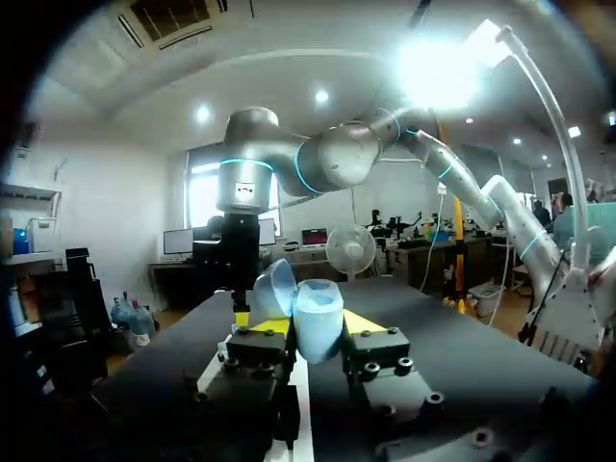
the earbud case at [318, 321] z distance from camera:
94 mm
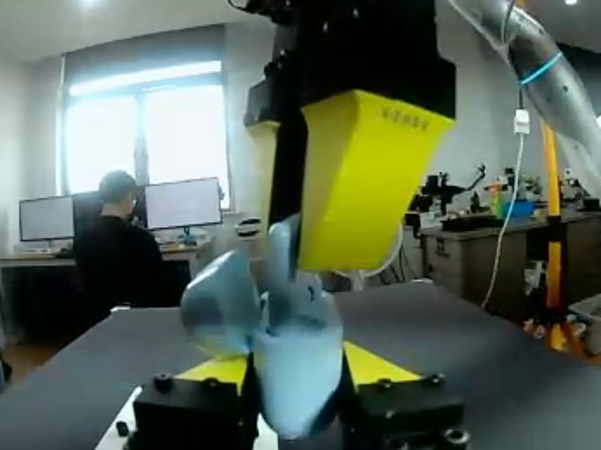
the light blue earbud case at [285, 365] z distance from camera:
89 mm
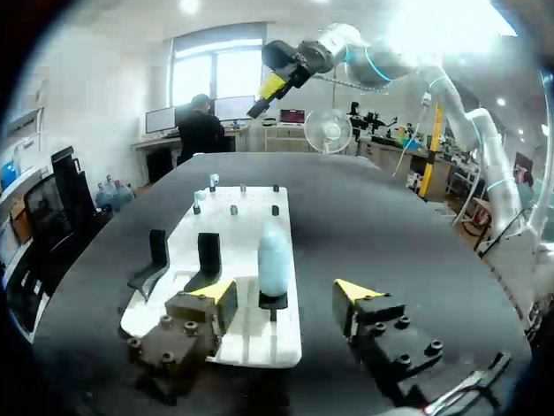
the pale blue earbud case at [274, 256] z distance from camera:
113 mm
